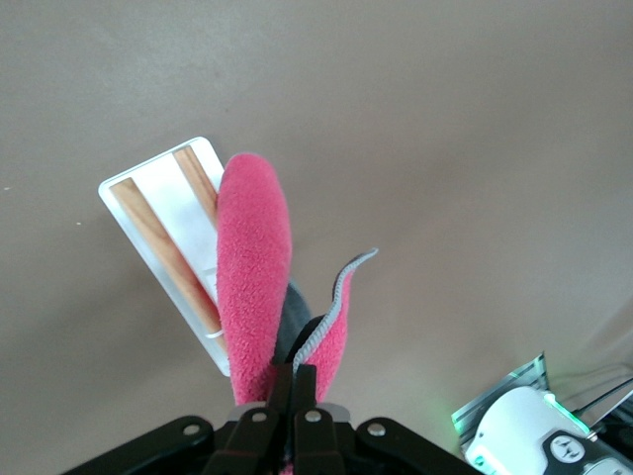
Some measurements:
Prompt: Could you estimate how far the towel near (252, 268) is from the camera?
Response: Roughly 20.2 centimeters.

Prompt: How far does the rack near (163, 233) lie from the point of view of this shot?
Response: Approximately 35.4 centimeters.

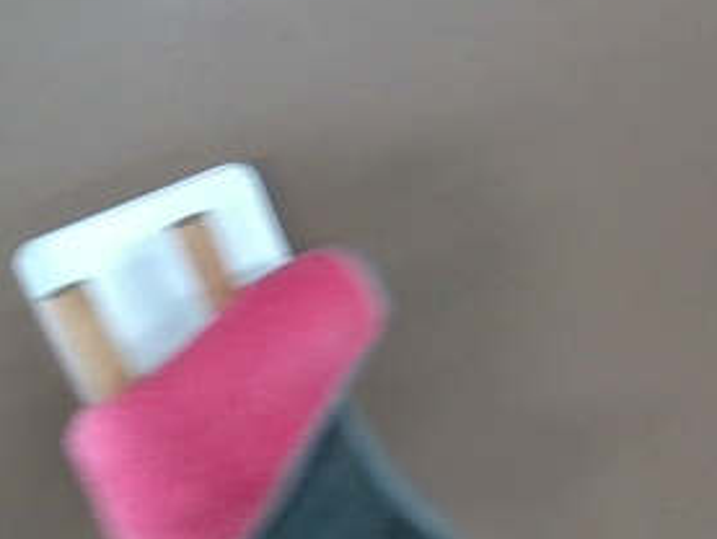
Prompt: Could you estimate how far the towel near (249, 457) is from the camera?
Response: Roughly 34.3 centimeters.

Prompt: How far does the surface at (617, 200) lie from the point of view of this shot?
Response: Approximately 48.1 centimeters.

